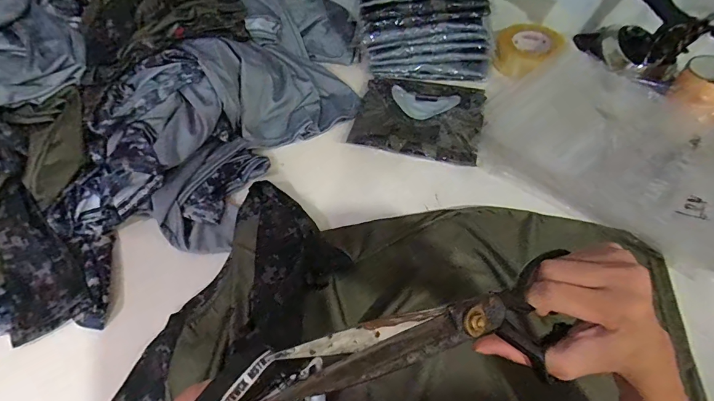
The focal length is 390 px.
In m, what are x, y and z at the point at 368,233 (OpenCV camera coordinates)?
(0.017, 0.048, 0.575)

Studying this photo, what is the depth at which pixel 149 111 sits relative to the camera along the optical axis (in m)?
0.592

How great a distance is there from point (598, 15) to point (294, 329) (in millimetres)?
860

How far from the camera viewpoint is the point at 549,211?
595 millimetres

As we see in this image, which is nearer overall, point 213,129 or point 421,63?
point 213,129

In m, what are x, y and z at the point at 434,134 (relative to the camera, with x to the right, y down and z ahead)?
(0.133, -0.112, 0.669)

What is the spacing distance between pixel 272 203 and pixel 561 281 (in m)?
0.416

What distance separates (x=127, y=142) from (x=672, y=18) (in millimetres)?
899

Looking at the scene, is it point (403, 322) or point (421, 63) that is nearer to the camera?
point (403, 322)

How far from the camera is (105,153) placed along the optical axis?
59.0cm

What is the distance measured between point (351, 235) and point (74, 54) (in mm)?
529

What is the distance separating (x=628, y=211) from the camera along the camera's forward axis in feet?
1.787

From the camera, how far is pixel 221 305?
50.6 centimetres

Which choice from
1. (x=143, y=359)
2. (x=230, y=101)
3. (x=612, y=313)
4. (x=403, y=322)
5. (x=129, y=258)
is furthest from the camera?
(x=230, y=101)

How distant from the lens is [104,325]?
50.9 centimetres

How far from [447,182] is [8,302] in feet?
2.100

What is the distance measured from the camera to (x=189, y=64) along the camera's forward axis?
0.620m

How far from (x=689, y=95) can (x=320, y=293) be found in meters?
0.670

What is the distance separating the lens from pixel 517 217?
1.900ft

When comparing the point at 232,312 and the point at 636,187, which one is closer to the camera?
the point at 232,312

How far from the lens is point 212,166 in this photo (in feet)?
2.035

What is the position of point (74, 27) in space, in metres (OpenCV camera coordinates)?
(-0.486, -0.297, 0.672)

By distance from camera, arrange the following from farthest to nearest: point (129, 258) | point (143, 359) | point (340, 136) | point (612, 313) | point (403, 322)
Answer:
point (340, 136) → point (129, 258) → point (143, 359) → point (612, 313) → point (403, 322)
